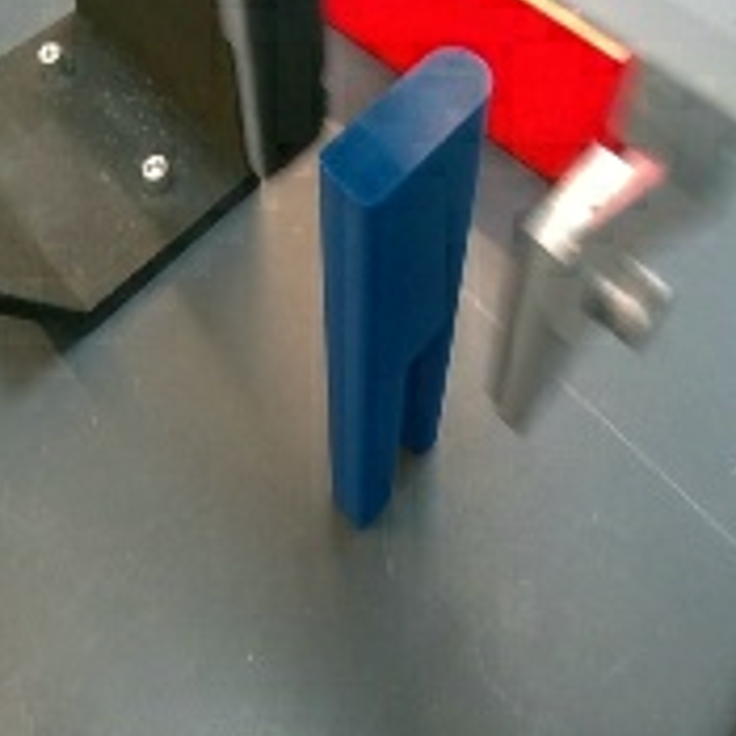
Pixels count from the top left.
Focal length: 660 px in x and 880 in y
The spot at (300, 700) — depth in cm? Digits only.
17.5
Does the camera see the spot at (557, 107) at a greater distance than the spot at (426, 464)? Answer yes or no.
Yes.
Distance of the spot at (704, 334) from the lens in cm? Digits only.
23.1
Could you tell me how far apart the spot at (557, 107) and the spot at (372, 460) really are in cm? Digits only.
13.5
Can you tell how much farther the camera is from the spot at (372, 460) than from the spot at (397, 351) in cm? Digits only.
2.3
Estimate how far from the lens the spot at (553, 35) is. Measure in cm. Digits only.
23.1
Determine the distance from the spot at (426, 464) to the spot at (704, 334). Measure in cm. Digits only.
10.8
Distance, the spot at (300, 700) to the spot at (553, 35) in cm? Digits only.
18.5
